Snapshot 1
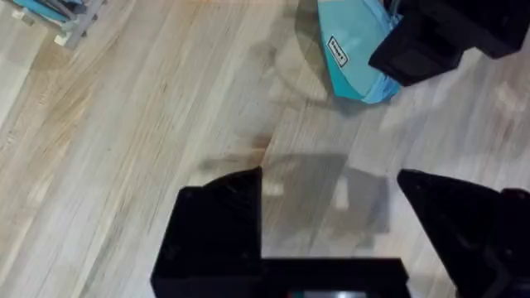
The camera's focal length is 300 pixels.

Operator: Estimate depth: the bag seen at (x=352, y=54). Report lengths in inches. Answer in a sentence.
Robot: In camera coordinates, the bag seen at (x=352, y=54) has a depth of 12 inches.
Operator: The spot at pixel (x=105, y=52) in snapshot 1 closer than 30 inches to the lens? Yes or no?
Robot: Yes.
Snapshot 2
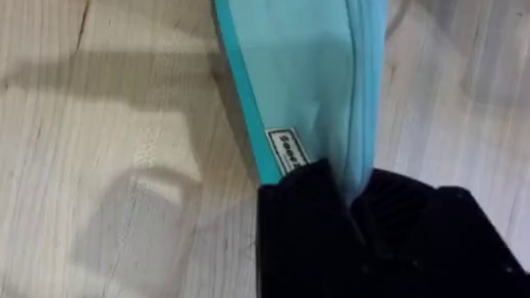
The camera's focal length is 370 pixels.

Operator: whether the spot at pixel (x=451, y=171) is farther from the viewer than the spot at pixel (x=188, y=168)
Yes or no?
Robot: Yes.
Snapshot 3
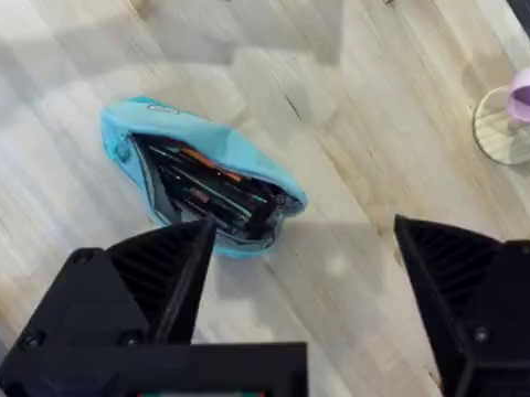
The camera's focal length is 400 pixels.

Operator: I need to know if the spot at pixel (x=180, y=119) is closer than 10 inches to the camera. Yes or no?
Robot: No.
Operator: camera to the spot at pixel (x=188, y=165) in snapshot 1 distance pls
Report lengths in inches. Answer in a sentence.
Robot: From the lens, the spot at pixel (x=188, y=165) in snapshot 1 is about 14 inches away.
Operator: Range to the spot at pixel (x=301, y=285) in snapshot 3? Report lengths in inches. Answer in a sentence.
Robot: In camera coordinates, the spot at pixel (x=301, y=285) in snapshot 3 has a depth of 19 inches.
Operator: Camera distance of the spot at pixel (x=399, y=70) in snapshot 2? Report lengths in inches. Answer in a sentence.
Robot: Relative to the camera, the spot at pixel (x=399, y=70) in snapshot 2 sits at a depth of 11 inches.
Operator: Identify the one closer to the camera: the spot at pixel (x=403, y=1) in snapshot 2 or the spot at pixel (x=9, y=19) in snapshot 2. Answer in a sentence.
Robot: Measured from the camera, the closer of the spot at pixel (x=403, y=1) in snapshot 2 and the spot at pixel (x=9, y=19) in snapshot 2 is the spot at pixel (x=9, y=19) in snapshot 2.
